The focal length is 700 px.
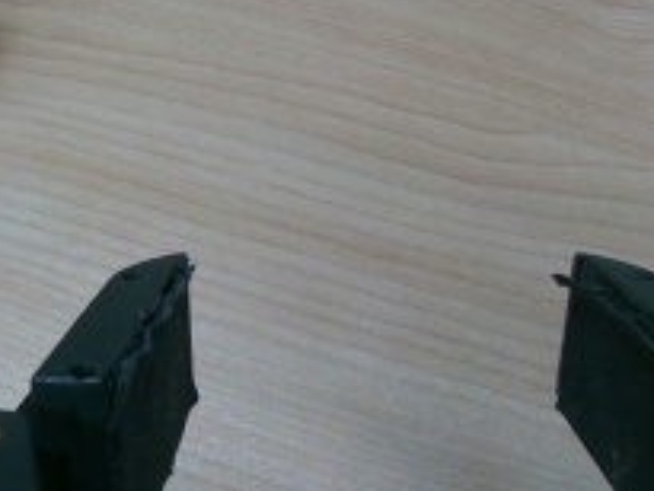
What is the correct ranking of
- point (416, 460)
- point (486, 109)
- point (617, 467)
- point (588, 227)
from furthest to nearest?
point (486, 109)
point (588, 227)
point (416, 460)
point (617, 467)

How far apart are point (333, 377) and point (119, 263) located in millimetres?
59

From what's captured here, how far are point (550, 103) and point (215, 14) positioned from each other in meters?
0.105

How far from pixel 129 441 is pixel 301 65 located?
15.2 cm

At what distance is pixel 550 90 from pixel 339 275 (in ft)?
0.278

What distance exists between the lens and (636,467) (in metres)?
0.085

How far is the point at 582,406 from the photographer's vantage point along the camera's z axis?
0.099 meters

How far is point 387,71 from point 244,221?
6.5cm

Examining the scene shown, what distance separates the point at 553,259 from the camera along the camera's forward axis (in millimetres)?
163

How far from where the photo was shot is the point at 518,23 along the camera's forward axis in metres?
0.212

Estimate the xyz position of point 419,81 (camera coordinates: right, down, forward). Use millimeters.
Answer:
(26, -47, 198)

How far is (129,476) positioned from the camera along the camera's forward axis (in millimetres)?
71

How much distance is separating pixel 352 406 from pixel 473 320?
34mm

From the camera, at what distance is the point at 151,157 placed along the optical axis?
18.4 centimetres

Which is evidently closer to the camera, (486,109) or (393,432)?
(393,432)

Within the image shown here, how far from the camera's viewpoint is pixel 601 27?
0.691 ft

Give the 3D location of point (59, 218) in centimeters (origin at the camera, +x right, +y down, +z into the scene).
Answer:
(-6.7, -0.7, 17.3)

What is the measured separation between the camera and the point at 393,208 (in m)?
0.173

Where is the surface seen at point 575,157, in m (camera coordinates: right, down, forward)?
(0.065, -0.023, 0.181)

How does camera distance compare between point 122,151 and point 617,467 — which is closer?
point 617,467

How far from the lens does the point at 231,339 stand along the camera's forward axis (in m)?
0.153

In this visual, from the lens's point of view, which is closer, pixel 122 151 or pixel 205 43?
pixel 122 151

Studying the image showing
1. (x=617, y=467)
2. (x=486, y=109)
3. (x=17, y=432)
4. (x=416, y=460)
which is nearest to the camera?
(x=17, y=432)
